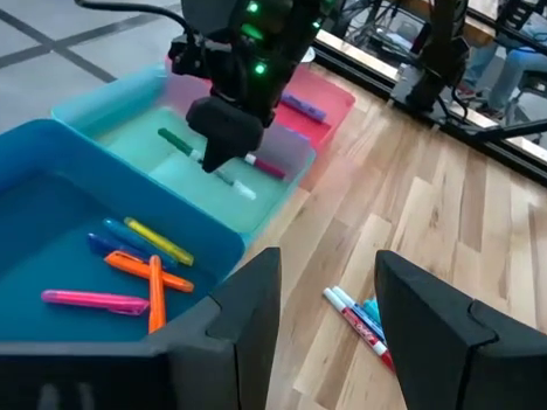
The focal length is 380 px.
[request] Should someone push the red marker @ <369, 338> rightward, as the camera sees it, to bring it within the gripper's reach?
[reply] No
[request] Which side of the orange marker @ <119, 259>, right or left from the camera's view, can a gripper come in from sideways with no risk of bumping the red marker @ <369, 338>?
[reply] Left
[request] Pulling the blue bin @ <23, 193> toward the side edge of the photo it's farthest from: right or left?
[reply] Right
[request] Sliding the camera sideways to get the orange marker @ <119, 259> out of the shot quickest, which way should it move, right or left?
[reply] Right
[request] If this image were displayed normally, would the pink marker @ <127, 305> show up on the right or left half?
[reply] Left
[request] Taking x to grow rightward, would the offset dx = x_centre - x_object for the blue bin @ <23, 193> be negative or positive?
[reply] Positive
